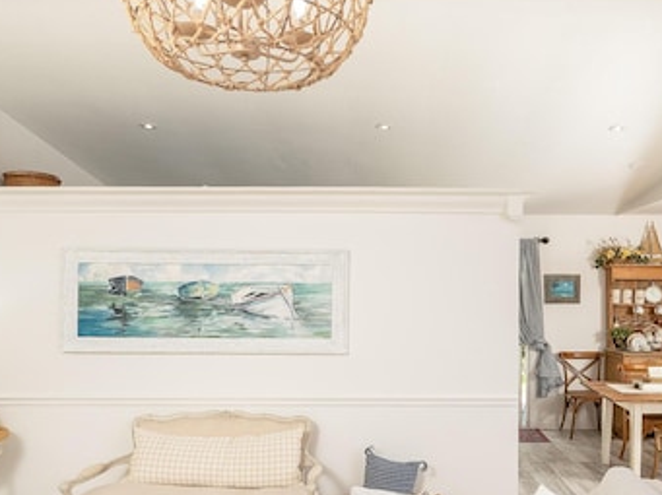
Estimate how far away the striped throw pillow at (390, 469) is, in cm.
323.8
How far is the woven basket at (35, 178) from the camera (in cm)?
363.3
